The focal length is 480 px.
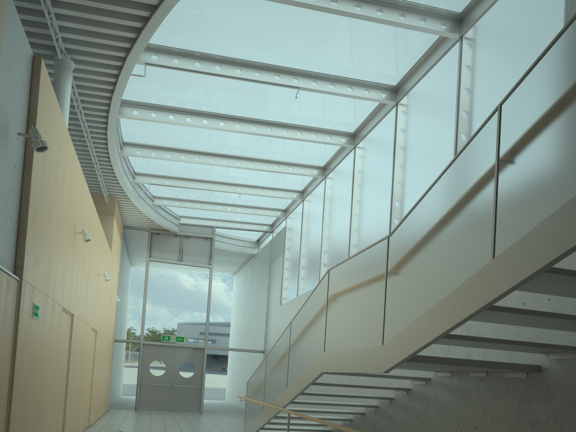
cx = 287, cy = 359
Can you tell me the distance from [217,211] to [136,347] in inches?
192

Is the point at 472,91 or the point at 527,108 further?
the point at 472,91

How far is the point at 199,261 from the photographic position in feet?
50.7

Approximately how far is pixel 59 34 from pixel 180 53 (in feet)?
5.67

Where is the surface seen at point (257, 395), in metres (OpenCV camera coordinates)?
(-0.59, 0.70, 9.18)

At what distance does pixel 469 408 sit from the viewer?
5.47 metres

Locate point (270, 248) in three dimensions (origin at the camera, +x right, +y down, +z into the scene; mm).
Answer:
(-594, -3714, 16034)

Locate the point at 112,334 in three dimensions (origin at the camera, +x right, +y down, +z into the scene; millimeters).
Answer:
(-5043, -707, 13710)

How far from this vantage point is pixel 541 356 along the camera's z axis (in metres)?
4.50

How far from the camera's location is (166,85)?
776cm

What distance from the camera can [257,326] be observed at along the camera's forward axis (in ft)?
52.0

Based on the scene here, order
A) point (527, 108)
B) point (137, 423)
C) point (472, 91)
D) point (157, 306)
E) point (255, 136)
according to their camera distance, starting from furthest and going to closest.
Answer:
point (157, 306) → point (137, 423) → point (255, 136) → point (472, 91) → point (527, 108)

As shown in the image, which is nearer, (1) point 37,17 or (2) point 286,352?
(1) point 37,17

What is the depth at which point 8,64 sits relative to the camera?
12.3 feet

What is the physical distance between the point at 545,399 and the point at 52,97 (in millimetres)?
5703

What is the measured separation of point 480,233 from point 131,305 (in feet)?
43.3

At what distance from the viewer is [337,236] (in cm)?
1011

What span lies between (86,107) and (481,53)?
5848 mm

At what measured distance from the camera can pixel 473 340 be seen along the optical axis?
12.2 feet

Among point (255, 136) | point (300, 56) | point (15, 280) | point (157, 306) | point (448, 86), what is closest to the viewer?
point (15, 280)

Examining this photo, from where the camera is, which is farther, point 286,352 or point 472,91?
point 286,352

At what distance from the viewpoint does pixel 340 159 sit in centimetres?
1018

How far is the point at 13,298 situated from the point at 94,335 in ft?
19.5
